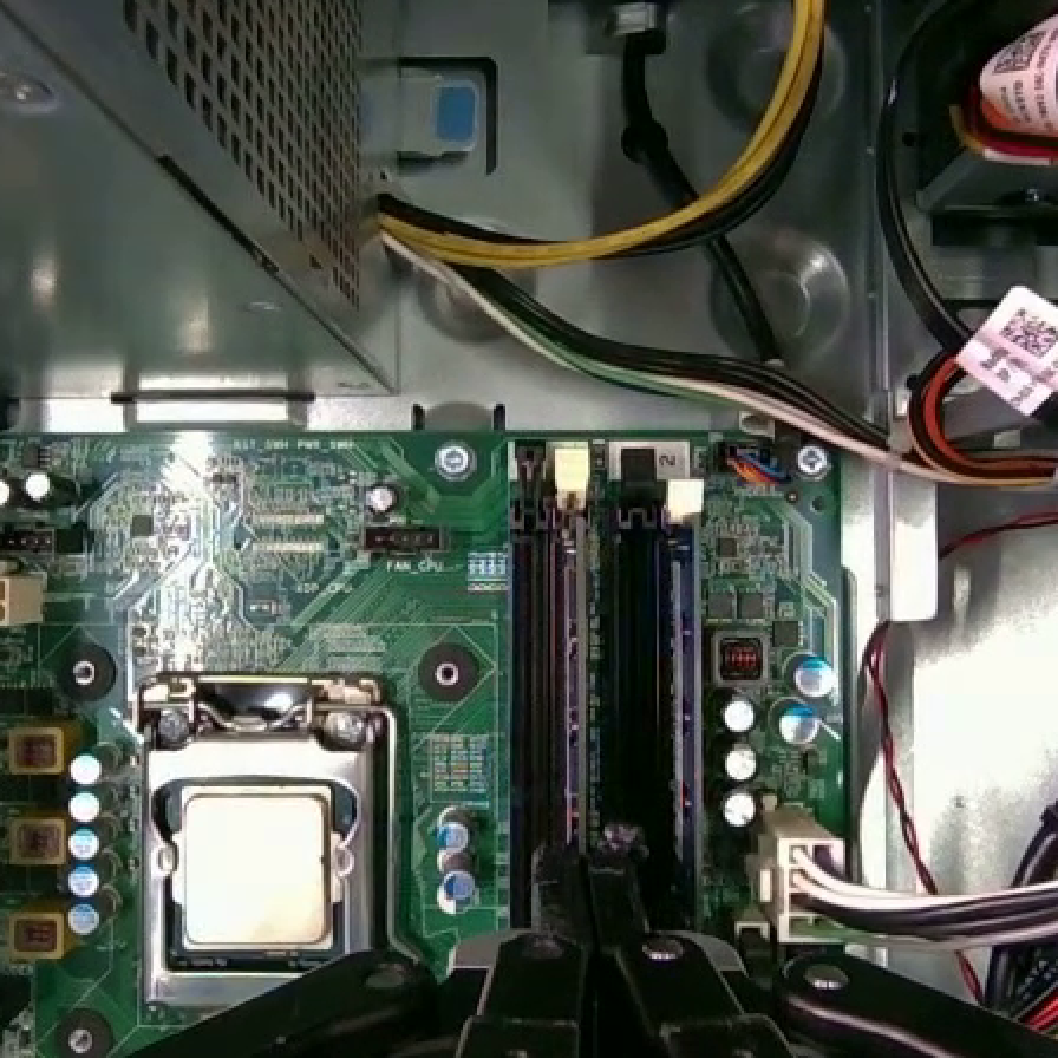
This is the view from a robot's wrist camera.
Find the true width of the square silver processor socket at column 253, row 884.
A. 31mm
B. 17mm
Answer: A.
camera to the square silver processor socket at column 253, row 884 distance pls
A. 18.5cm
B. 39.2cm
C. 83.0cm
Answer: A.
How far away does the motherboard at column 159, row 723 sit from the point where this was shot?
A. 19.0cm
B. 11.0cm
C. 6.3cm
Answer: A.
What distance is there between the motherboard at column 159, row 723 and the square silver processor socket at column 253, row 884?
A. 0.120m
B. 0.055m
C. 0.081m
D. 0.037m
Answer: D.
